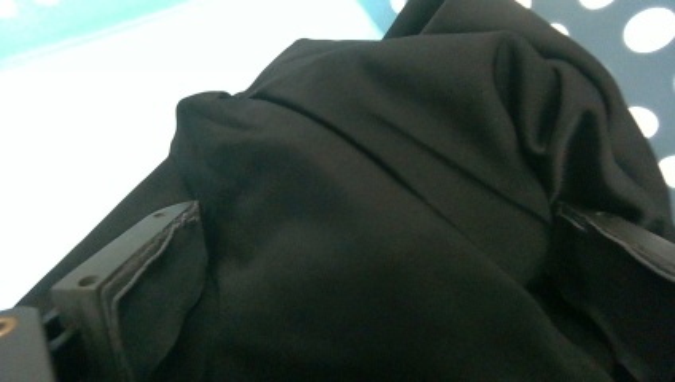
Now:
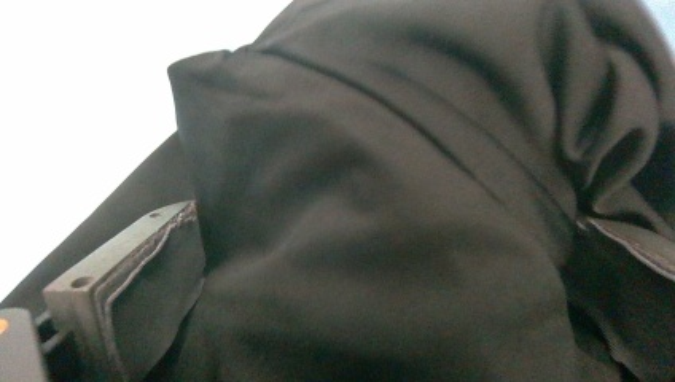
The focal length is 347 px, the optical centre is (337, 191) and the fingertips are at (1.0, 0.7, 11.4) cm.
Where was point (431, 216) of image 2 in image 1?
[390, 238]
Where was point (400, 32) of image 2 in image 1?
[364, 77]
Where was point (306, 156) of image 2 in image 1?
[284, 175]
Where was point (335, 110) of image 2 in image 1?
[306, 141]
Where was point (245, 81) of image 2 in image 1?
[238, 118]
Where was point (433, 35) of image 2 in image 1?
[395, 77]
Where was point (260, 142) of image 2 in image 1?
[248, 164]
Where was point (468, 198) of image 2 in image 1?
[420, 220]
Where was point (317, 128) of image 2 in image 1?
[293, 155]
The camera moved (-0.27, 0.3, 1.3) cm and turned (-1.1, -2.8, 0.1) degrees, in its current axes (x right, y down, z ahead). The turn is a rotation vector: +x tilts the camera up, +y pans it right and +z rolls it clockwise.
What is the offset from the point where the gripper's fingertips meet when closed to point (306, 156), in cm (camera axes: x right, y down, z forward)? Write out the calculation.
In image 1: (284, 175)
Lens distortion: small, but the point shifts too little to triangulate reliably
Depth by eye ≈ 10.2 cm
Right of the camera = (x - centre x) · depth / focal length = (306 - 337) · 10.2 / 347 = -0.9 cm
Down from the camera = (y - centre y) · depth / focal length = (156 - 191) · 10.2 / 347 = -1.0 cm
Offset = (right, down, depth) - fingertips = (-0.9, -1.0, 10.2) - (1.0, 0.7, 11.4) = (-1.9, -1.7, -1.2) cm
Is that point where the fingertips would close? no
